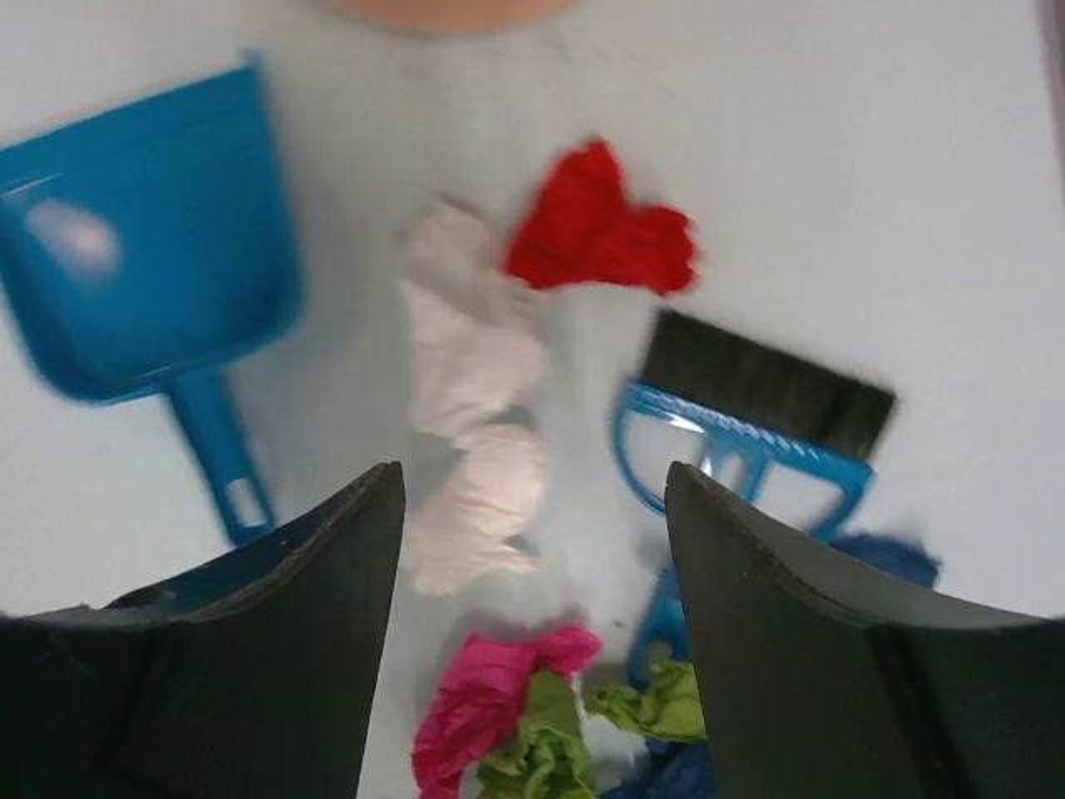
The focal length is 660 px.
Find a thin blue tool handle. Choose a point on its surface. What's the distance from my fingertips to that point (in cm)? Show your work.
Where the fingertips would meet: pixel (524, 466), depth ≈ 14.9 cm
Thin blue tool handle: pixel (202, 406), depth ≈ 26.5 cm
Ahead = object depth - fingertip depth = 26.5 - 14.9 = 11.6 cm
Right of the fingertips ≈ -13.0 cm
Down from the fingertips ≈ -1.0 cm
Distance = sqrt(ahead^2 + right^2 + down^2) = sqrt(11.6^2 + (-13.0)^2 + (-1.0)^2) = 17.5 cm
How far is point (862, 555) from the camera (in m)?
0.27
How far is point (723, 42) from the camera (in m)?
0.26
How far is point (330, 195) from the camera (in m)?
0.27
